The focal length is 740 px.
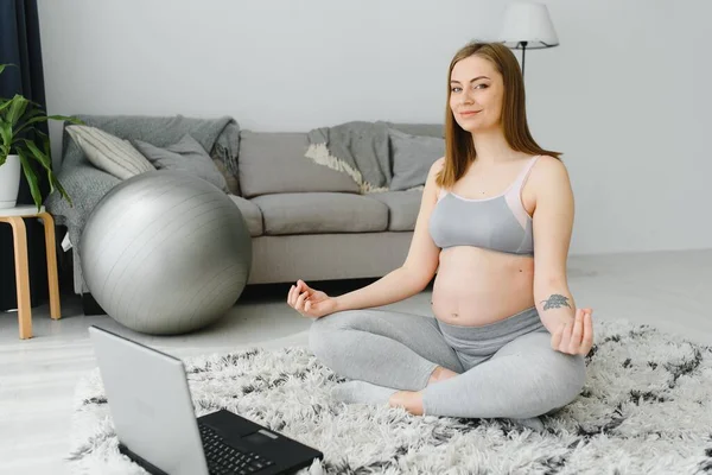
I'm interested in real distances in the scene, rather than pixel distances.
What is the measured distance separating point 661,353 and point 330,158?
193 cm

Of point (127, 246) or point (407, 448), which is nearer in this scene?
point (407, 448)

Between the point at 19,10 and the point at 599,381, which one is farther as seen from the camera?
the point at 19,10

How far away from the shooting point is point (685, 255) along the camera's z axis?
462 centimetres

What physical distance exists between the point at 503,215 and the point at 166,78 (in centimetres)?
258

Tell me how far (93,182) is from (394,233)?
1267mm

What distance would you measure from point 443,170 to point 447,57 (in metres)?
2.72

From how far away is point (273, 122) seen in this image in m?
3.95

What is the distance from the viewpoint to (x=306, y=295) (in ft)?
5.38

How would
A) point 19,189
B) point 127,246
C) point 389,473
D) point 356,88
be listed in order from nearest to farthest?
point 389,473, point 127,246, point 19,189, point 356,88

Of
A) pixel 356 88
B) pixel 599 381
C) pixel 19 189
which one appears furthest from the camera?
pixel 356 88

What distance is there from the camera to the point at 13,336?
8.53 feet

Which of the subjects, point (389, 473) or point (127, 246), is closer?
point (389, 473)

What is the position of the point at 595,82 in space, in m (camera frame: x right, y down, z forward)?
(1.48, -0.96, 4.62)

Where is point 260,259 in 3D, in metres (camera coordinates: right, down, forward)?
(-0.39, 0.09, 3.06)

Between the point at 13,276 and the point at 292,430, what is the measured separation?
77.3 inches

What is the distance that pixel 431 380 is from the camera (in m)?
1.63

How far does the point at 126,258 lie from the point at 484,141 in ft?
4.14

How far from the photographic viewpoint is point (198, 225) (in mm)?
2418

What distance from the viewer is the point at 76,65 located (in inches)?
140

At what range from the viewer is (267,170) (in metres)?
3.51

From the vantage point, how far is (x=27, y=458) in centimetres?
156

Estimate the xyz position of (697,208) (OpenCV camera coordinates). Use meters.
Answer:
(2.28, -0.19, 4.96)
